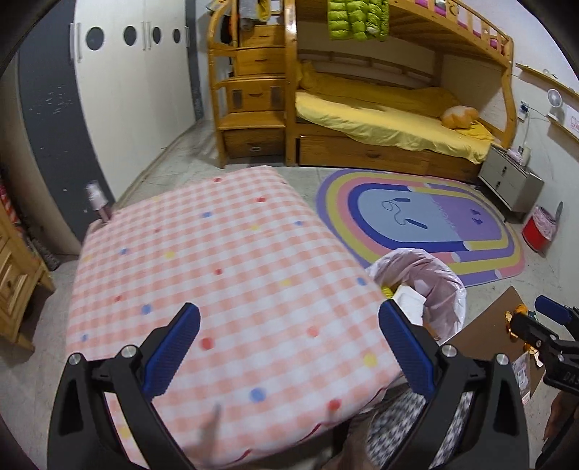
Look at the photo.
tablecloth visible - Y
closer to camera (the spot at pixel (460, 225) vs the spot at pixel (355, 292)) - the spot at pixel (355, 292)
